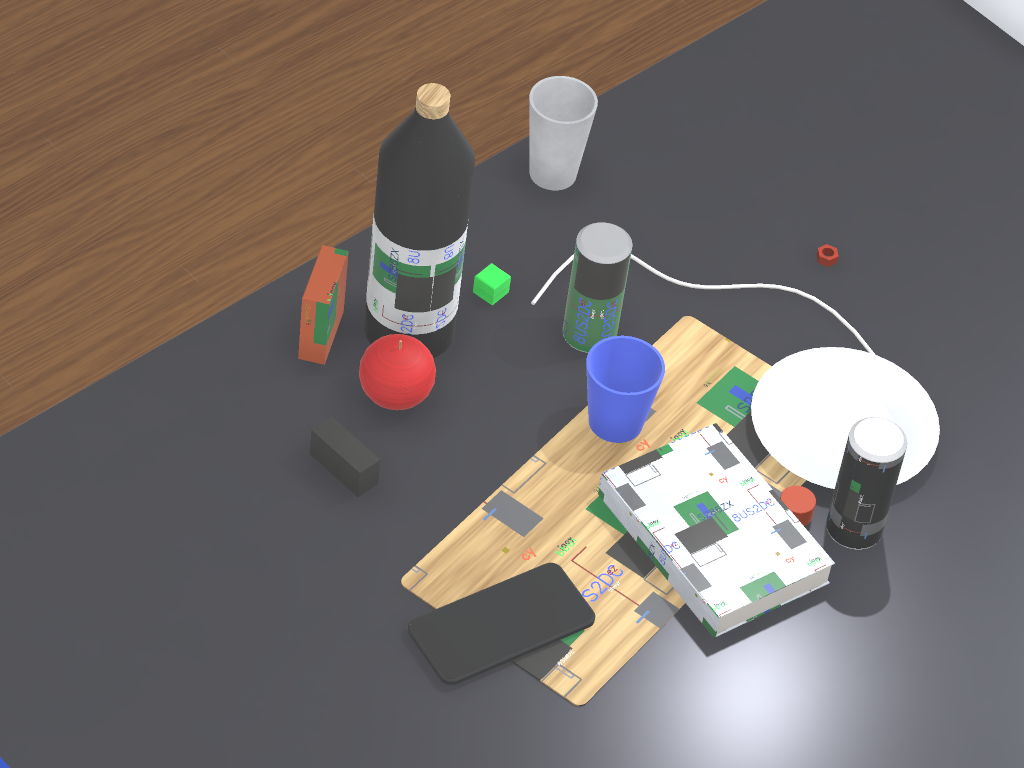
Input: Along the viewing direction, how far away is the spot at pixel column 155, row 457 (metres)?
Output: 3.06m
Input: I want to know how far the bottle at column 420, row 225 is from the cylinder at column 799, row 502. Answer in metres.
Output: 0.43m
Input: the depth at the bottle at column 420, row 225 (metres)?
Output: 3.03m
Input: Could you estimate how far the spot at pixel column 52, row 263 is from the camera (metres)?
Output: 4.02m
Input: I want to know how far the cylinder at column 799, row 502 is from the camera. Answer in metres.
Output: 3.07m
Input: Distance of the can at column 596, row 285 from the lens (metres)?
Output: 3.12m
